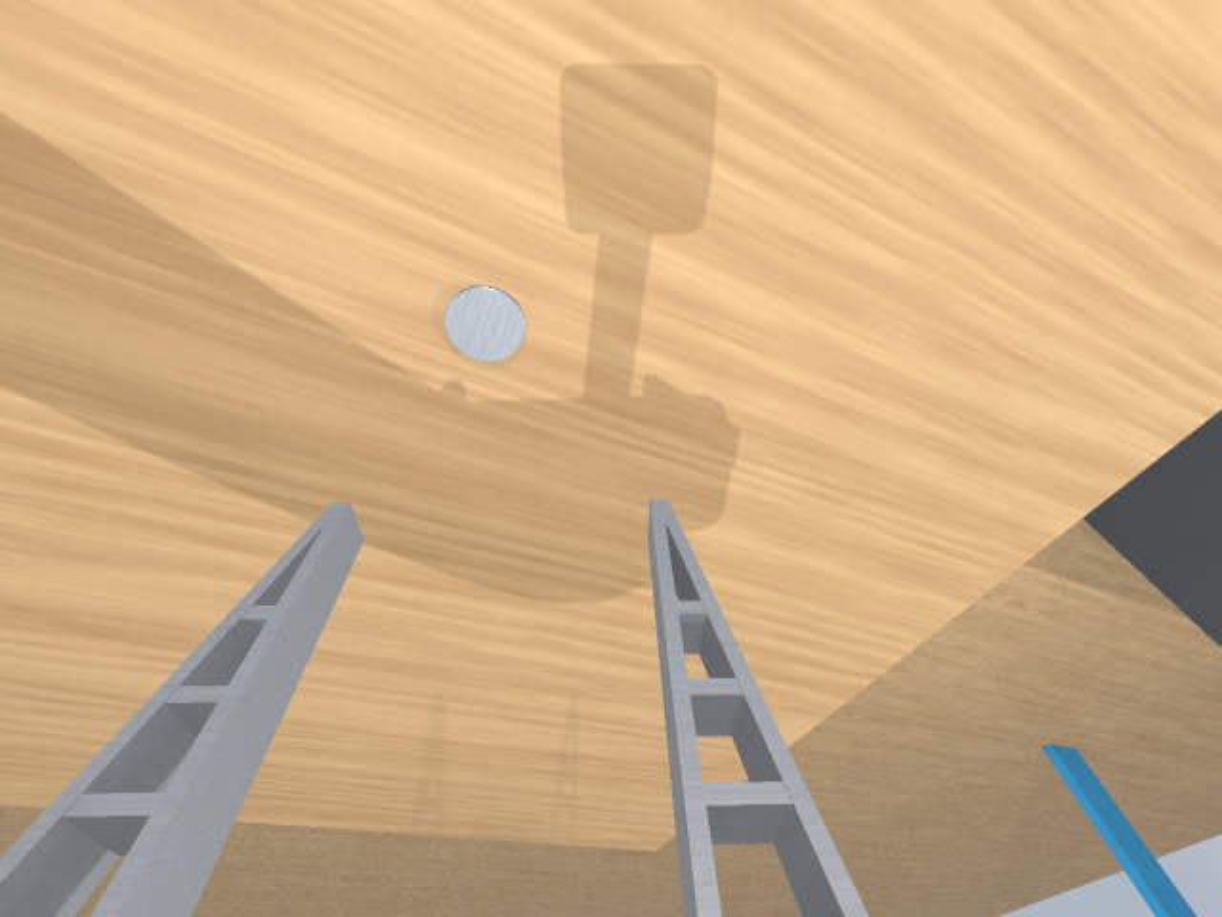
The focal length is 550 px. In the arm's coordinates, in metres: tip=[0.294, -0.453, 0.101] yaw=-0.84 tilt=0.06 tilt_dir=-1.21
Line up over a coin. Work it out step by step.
Coin: at (485, 323)
Going straight down, the gripper lands at: (523, 337)
Gap right in the image: about -0.012 m
Gap up in the image: about 0.005 m
Image right, in the arm's axes = (cos(yaw), sin(yaw)) = (cos(-0.84), sin(-0.84)) = (0.667, -0.745)
Image up, in the arm's axes = (-sin(yaw), cos(yaw)) = (0.745, 0.667)
Move = gap right * image right + gap up * image up = -0.012 * (0.667, -0.745) + 0.005 * (0.745, 0.667) = (-0.004, 0.012) m
Target = tip + move = (0.294, -0.453) + (-0.004, 0.012) = (0.290, -0.441) m
Length of the move = sqrt((-0.004)^2 + 0.012^2) = 0.013 m
Lined up to begin with (within 0.02 m)? 0.013 < 0.02, so yes
